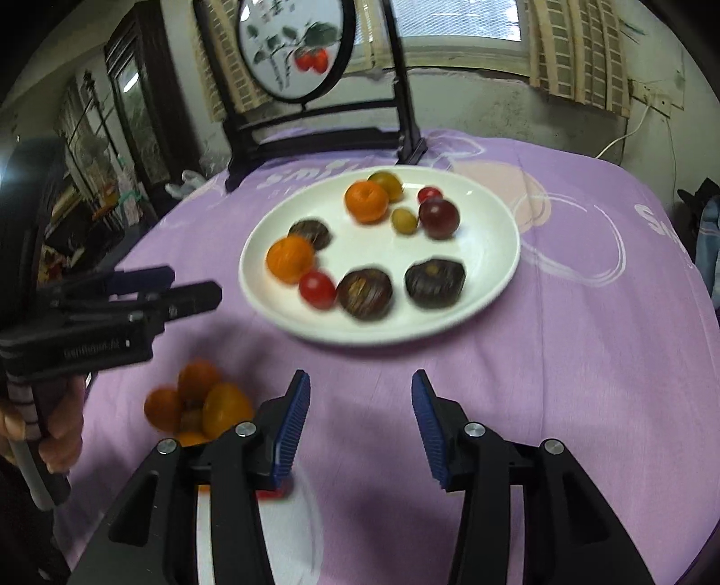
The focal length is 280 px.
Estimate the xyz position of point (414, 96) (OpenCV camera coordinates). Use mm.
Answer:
(185, -745, 757)

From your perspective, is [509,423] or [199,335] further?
[199,335]

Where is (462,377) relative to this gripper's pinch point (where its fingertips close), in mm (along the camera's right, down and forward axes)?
(64, 9, 38)

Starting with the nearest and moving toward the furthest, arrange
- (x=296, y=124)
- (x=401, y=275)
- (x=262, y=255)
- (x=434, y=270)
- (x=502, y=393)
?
(x=502, y=393) → (x=434, y=270) → (x=401, y=275) → (x=262, y=255) → (x=296, y=124)

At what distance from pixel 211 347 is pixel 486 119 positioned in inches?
40.16

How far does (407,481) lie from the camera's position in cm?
13.3

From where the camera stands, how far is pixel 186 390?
6.63 inches

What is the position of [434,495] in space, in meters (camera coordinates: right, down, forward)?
(0.041, 0.105, 0.125)

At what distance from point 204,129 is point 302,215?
1.469 metres

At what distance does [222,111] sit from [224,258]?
3.126ft

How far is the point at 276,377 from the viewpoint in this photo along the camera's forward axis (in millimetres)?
191

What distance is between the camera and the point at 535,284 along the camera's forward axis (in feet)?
0.646

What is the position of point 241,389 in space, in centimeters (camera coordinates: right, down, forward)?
(-9.0, 6.2, 18.9)

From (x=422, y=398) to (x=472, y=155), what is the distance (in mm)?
394

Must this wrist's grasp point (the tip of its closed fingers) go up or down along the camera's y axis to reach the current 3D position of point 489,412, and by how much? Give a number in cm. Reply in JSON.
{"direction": "down", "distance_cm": 2.8}

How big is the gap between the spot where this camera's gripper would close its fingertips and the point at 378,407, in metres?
0.046

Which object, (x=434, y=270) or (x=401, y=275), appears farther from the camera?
(x=401, y=275)

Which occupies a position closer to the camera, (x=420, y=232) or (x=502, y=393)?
(x=502, y=393)

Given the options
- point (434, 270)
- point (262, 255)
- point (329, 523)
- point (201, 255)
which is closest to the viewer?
point (329, 523)

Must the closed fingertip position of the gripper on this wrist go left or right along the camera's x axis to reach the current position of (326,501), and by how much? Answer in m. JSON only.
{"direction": "left", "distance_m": 0.022}

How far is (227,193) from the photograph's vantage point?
0.466m

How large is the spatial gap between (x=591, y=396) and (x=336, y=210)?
0.308 metres

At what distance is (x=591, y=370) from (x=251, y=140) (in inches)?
25.28

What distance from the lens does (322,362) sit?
194 mm

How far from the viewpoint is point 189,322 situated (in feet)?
0.806

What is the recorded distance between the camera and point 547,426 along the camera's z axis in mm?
131

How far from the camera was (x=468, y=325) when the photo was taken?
0.625ft
